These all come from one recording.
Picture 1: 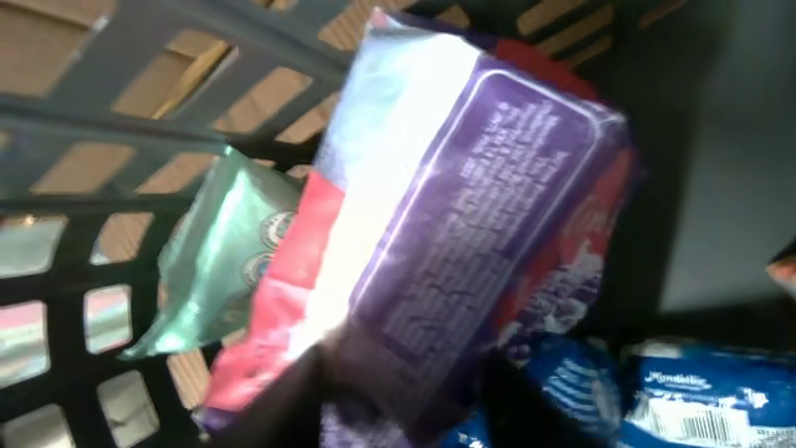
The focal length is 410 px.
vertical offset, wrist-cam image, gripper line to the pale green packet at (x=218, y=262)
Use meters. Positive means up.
+0.010

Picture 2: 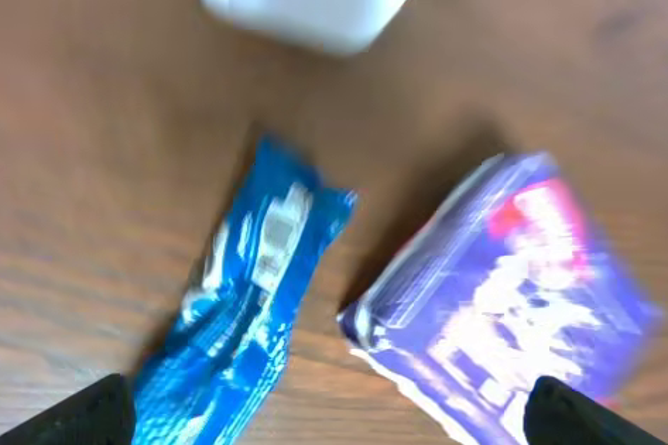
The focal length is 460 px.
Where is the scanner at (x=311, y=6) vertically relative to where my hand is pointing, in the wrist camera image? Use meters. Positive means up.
+0.076

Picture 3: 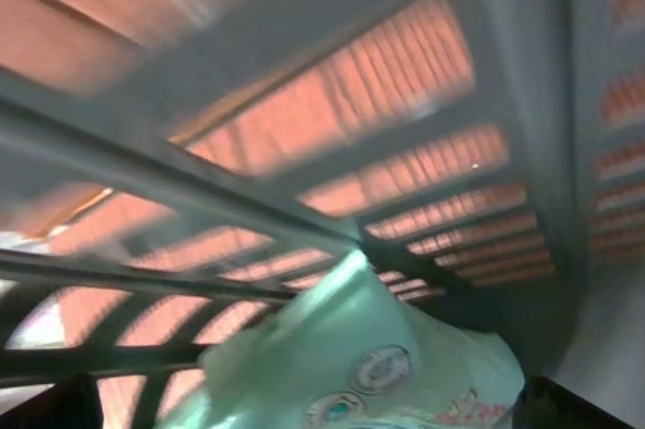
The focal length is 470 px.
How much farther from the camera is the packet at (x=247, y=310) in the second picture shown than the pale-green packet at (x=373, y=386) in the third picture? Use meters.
0.095

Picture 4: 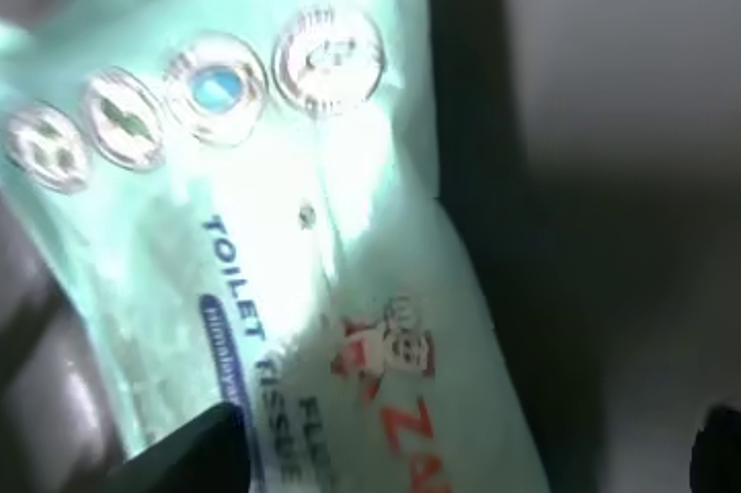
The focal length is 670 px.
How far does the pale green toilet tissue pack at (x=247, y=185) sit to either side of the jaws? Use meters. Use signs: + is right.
-0.029

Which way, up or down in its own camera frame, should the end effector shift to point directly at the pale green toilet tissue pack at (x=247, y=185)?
up

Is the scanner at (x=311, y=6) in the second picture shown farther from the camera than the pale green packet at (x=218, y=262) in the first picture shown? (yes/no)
yes

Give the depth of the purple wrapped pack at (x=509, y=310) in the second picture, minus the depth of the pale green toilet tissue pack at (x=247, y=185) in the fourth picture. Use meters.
0.126

